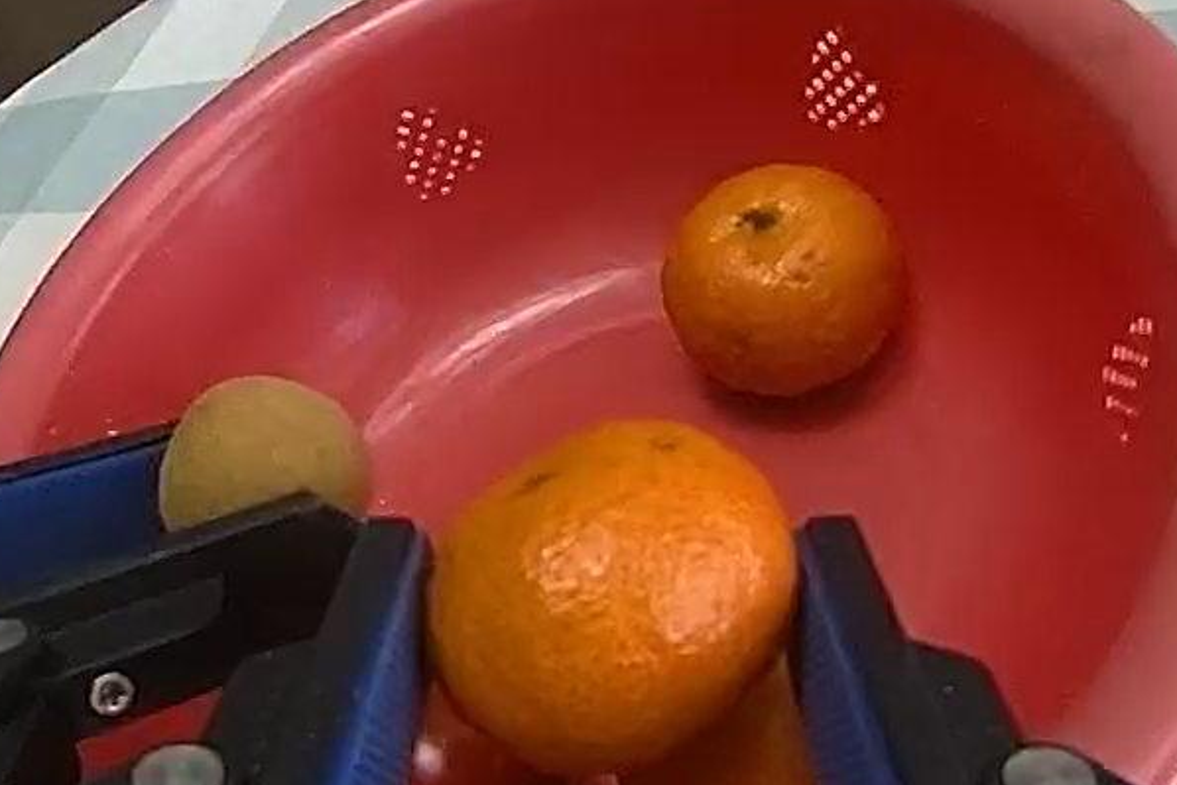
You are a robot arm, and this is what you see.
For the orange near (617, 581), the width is 4 cm.
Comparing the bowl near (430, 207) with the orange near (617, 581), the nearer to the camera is the orange.
